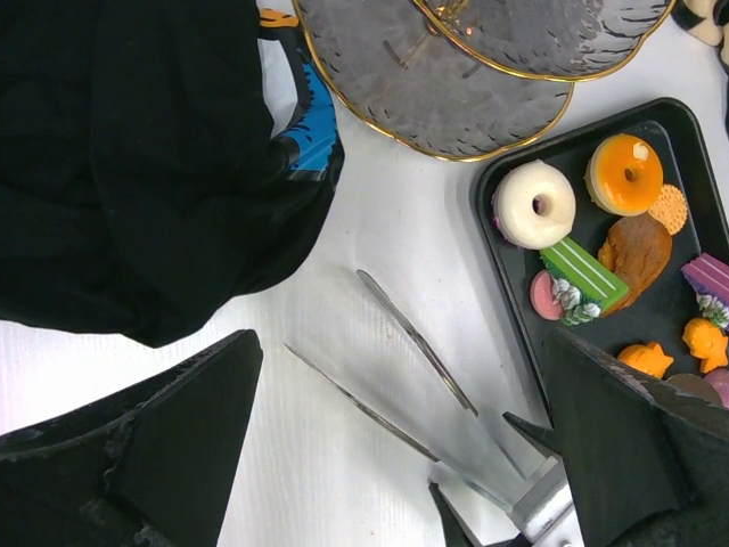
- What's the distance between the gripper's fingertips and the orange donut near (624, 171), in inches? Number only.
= 13.8
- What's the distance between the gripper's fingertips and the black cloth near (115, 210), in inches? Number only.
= 7.6
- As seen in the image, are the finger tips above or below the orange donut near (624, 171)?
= below
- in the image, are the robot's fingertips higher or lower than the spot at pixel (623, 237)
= lower
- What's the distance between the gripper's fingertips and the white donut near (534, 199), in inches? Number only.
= 11.3
